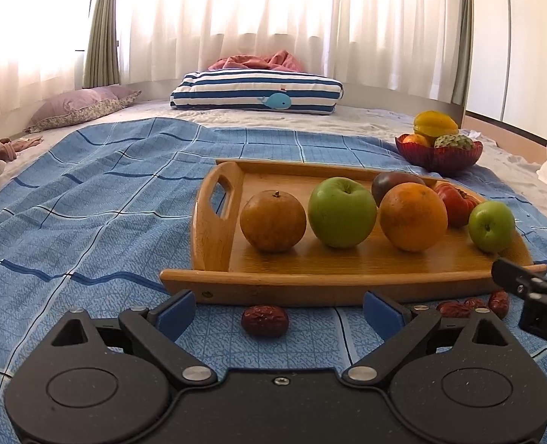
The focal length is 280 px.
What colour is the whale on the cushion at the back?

Blue

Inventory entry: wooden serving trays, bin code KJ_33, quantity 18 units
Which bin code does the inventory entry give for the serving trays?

KJ_33

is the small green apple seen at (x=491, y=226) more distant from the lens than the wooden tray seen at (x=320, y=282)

Yes.

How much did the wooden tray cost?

The photo can't show what the tray cost, so I can't tell.

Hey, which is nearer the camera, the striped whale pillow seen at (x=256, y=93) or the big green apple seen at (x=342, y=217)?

The big green apple.

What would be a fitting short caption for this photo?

Fruit in a tray on a bed

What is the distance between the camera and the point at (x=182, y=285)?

17.8cm.

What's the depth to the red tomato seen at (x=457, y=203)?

28.6cm.

